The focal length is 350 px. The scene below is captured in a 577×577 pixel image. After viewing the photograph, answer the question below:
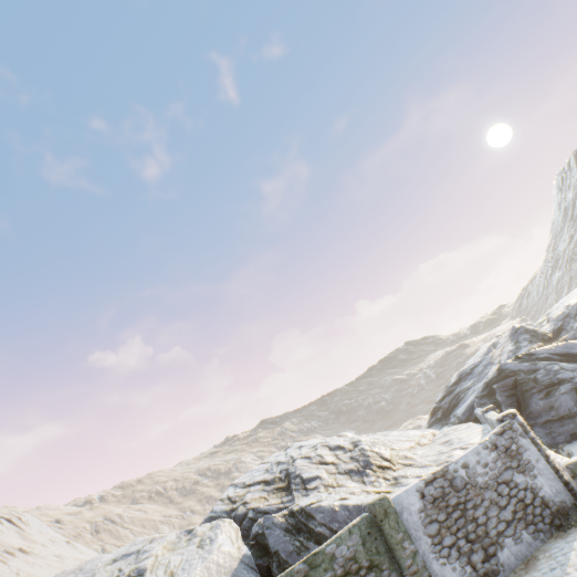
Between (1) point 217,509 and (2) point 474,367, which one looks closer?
(1) point 217,509

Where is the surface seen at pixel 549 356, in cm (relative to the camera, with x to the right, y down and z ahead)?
(1537, 404, 2064)

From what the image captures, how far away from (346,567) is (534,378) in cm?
1653

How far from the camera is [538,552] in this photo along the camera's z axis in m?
9.94

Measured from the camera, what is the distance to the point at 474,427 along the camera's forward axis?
65.9 ft

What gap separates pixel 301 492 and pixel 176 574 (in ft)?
22.5

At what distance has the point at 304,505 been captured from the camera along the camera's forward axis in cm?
1283

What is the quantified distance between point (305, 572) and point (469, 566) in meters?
4.59

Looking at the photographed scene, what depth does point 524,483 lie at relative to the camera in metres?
11.1

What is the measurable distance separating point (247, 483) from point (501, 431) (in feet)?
46.4

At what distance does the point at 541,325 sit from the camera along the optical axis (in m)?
32.8

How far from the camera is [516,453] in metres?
11.6

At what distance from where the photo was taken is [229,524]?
44.9 ft

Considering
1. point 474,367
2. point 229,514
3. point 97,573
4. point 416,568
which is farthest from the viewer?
point 474,367

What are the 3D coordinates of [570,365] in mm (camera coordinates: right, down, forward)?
(15481, 4248, 19235)

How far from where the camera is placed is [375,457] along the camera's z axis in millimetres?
18427

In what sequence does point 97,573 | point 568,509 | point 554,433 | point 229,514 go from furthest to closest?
1. point 554,433
2. point 229,514
3. point 97,573
4. point 568,509

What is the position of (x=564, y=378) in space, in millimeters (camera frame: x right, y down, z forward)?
(14678, 4830, 18673)

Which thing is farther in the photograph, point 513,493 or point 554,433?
point 554,433

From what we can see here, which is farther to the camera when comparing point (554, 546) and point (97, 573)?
point (97, 573)

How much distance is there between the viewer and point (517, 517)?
10.5m

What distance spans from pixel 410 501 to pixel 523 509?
143 inches

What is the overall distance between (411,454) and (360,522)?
9996mm
